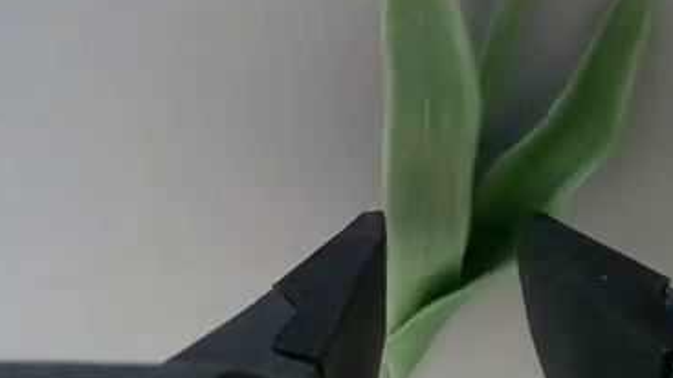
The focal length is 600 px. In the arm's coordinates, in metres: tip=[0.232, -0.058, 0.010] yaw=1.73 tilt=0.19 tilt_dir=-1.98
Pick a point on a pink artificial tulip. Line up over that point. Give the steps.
Pink artificial tulip: at (446, 164)
Going straight down, the gripper lands at: (464, 232)
Offset right in the image: about -0.004 m
Offset up in the image: about 0.015 m
Image right, in the arm's axes = (cos(yaw), sin(yaw)) = (cos(1.73), sin(1.73)) = (-0.159, 0.987)
Image up, in the arm's axes = (-sin(yaw), cos(yaw)) = (-0.987, -0.159)
Move = offset right * image right + offset up * image up = -0.004 * (-0.159, 0.987) + 0.015 * (-0.987, -0.159) = (-0.014, -0.006) m
New position = tip + move = (0.232, -0.058) + (-0.014, -0.006) = (0.218, -0.064) m
Distance to move = sqrt((-0.014)^2 + (-0.006)^2) = 0.015 m
Lined up already (within 0.02 m)? 0.015 < 0.02, so yes
